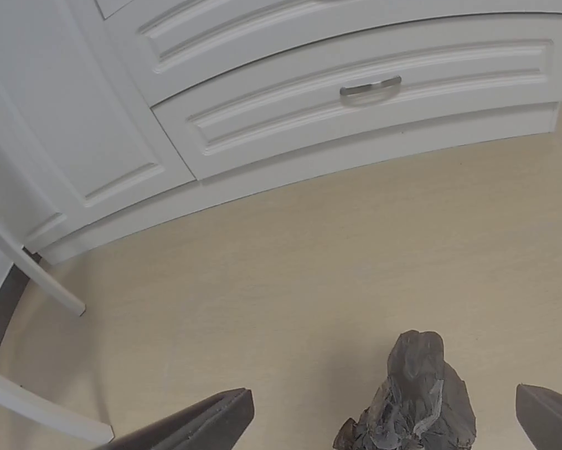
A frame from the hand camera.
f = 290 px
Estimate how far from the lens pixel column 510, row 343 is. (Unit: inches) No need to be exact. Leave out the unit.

9

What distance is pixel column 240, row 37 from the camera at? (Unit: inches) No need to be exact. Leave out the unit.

17

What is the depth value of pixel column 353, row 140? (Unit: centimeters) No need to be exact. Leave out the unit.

55

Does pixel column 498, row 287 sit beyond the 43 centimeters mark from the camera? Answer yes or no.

no

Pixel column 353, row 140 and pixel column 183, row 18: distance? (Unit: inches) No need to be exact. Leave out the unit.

15

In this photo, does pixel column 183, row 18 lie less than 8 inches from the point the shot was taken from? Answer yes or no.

no

